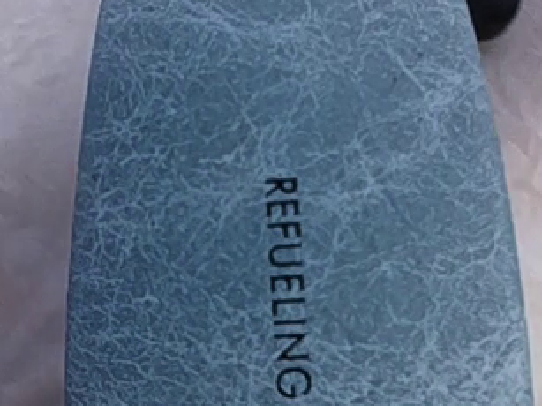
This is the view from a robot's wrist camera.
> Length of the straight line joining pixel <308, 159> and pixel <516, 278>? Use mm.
approximately 34 millimeters
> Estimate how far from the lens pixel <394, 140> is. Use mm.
approximately 90 millimeters
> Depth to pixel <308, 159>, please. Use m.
approximately 0.090 meters
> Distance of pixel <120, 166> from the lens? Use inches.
approximately 3.6 inches
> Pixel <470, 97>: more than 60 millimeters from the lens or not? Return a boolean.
true
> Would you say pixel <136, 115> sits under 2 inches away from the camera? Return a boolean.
false
